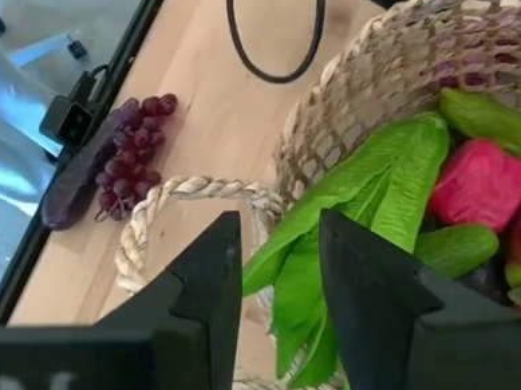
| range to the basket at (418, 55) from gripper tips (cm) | 26.9 |
